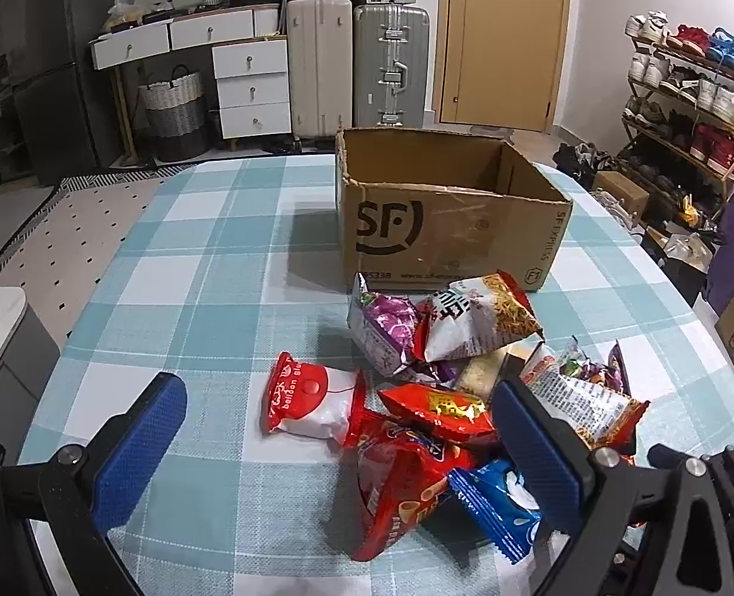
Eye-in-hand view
### The point at (286, 164) is how far from the camera? Roughly is fine. Don't use digits.
twenty-four inches

### Which lies at a shorter distance from the camera: the point at (122, 96) or the point at (307, 222)?
the point at (307, 222)

### So how far away from us is the point at (546, 267) in this picture? Roughly is fine. Don't use digits.
fourteen inches

### Could you figure out which of the point at (247, 392) and the point at (39, 250) is farther away?
the point at (39, 250)

### Estimate depth: the point at (91, 245). Roughly is fine. Don't use digits.
forty-eight inches

### If I drew a straight line from the point at (39, 250) to the point at (247, 392), how long would it be? Roughly is fine. Don't use digits.
sixty-six inches

